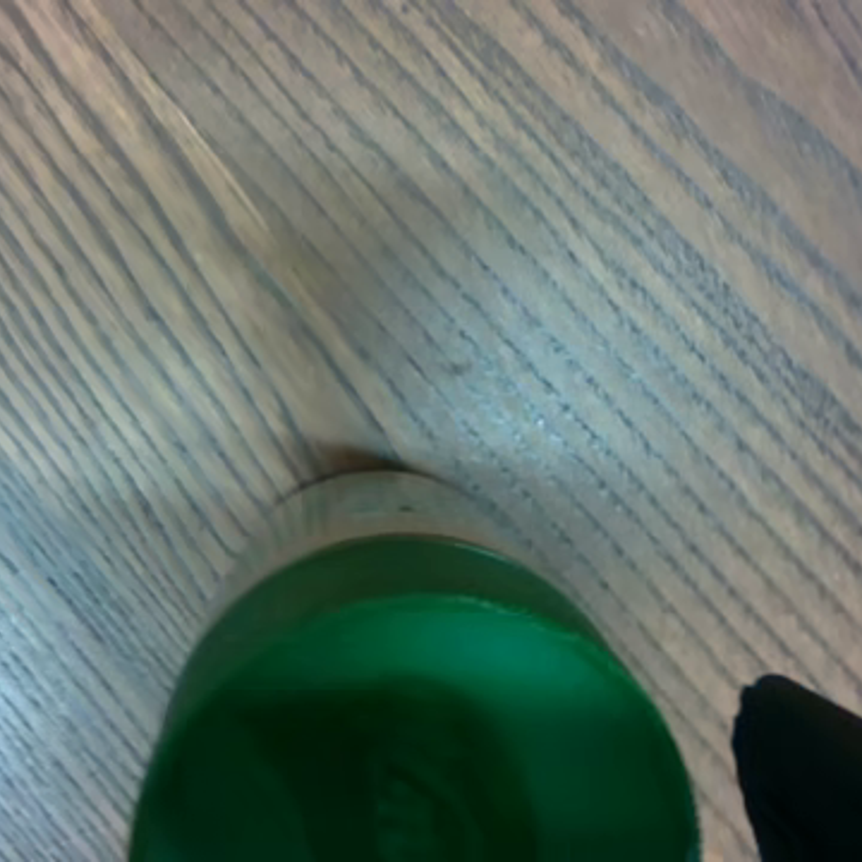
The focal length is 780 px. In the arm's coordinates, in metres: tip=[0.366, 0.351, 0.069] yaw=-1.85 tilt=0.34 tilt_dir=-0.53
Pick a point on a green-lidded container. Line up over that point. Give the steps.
Green-lidded container: at (413, 719)
Going straight down, the gripper lands at: (370, 712)
Error right in the picture ≈ 0.003 m
Error up in the picture ≈ 0.007 m
Picture right, in the arm's axes = (cos(yaw), sin(yaw)) = (cos(-1.85), sin(-1.85)) = (-0.276, -0.961)
Picture up, in the arm's axes = (-sin(yaw), cos(yaw)) = (0.961, -0.276)
Move = error right · picture right + error up · picture up = 0.003 · (-0.276, -0.961) + 0.007 · (0.961, -0.276) = (0.006, -0.005) m
New position = tip + move = (0.366, 0.351) + (0.006, -0.005) = (0.372, 0.346) m
Distance to move = √(0.006² + (-0.005)²) = 0.008 m
Already lined up (within 0.02 m)? 0.008 < 0.02, so yes
